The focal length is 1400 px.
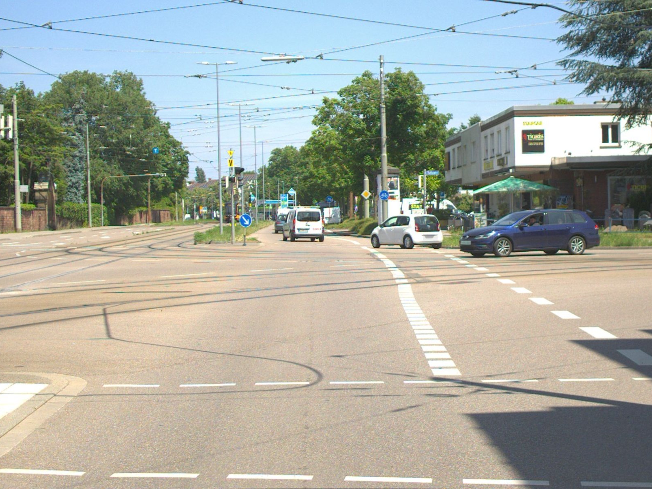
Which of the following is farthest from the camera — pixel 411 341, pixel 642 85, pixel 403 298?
pixel 642 85

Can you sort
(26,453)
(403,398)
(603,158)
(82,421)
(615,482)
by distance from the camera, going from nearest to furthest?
(615,482) → (26,453) → (82,421) → (403,398) → (603,158)

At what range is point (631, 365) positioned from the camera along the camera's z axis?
1355cm

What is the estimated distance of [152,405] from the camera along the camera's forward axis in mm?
11049

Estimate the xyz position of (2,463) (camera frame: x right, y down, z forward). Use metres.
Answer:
(-2.01, 1.35, 8.70)

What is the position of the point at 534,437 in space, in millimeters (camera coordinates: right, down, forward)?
(1415, 1300, 9466)

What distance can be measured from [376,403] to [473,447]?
195cm

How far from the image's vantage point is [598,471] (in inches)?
328

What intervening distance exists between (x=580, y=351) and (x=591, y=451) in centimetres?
594

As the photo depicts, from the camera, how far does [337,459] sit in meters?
8.72

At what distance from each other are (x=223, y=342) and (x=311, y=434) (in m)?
6.81

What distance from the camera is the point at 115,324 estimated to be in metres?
18.7

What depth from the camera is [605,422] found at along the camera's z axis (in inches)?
400

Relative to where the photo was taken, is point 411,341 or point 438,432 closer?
point 438,432

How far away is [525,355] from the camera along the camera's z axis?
47.8 ft

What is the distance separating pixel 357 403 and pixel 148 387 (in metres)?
2.10

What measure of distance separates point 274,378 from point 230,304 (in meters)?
9.94

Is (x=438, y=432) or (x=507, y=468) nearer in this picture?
(x=507, y=468)

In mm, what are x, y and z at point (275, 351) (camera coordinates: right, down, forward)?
(-546, 1146, 15028)

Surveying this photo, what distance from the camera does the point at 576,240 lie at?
142 ft

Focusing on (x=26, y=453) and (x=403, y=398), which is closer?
(x=26, y=453)

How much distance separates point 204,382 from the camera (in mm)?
12605

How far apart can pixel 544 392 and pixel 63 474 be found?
4846 millimetres
